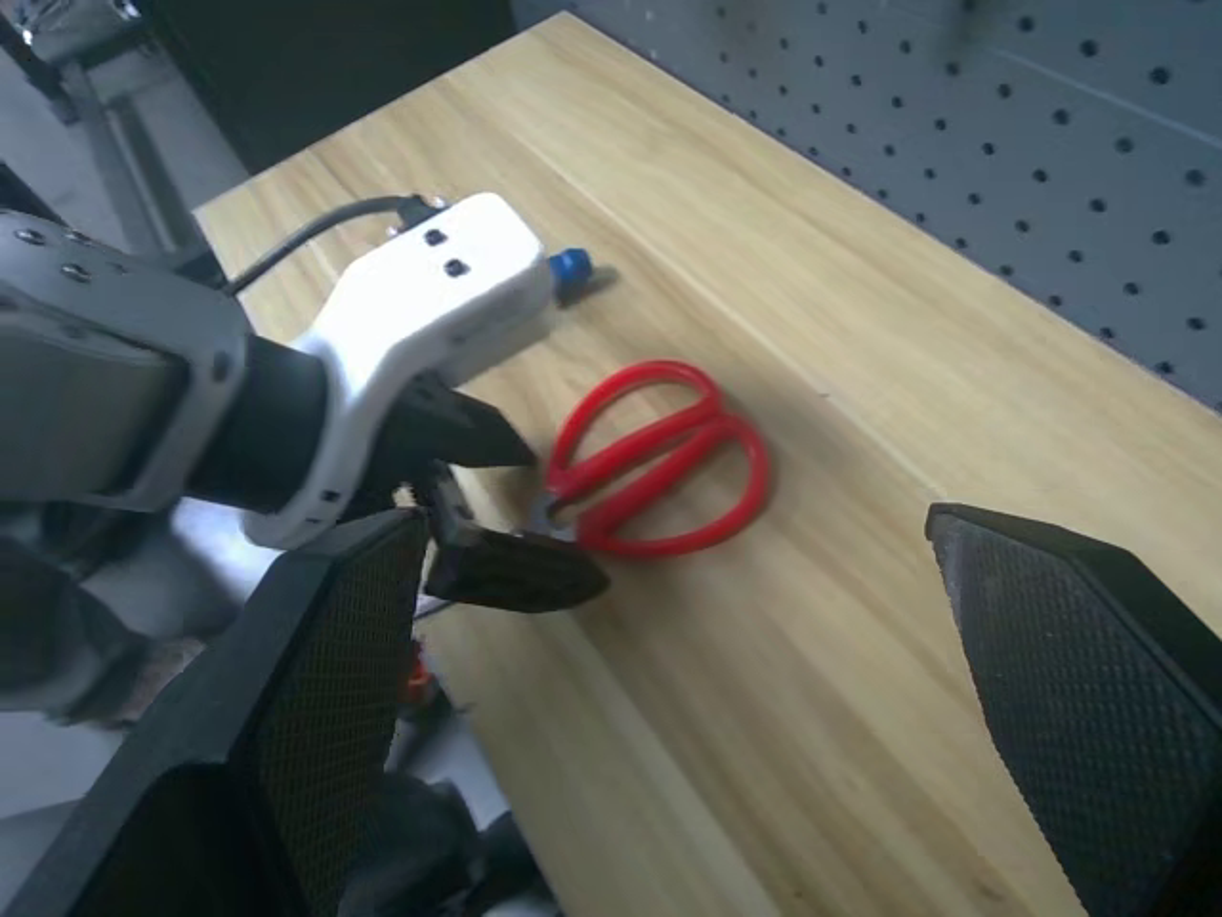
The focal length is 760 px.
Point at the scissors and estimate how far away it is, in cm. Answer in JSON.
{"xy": [694, 430], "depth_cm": 31.3}
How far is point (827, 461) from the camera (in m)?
0.291
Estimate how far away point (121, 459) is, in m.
0.172
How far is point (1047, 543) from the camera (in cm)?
8.1
